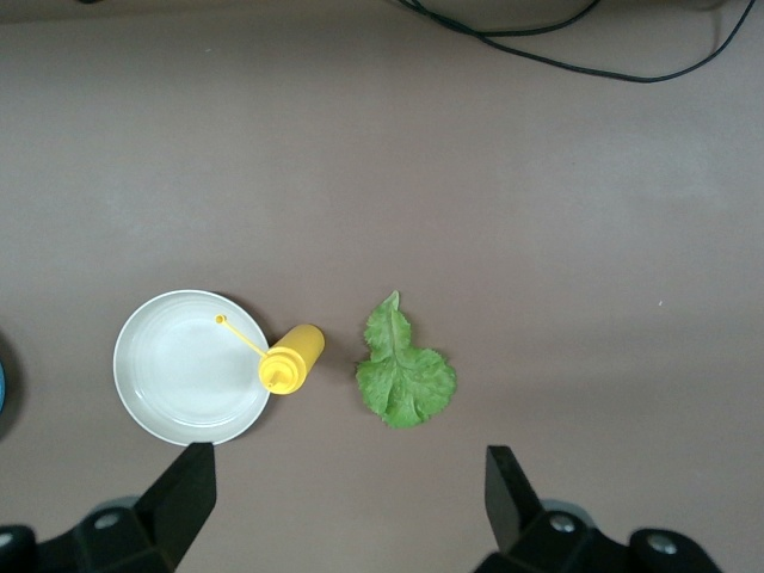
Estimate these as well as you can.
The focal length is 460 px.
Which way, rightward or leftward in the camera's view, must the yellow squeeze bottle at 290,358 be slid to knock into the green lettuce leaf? rightward
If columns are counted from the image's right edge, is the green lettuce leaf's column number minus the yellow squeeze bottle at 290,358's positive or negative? negative
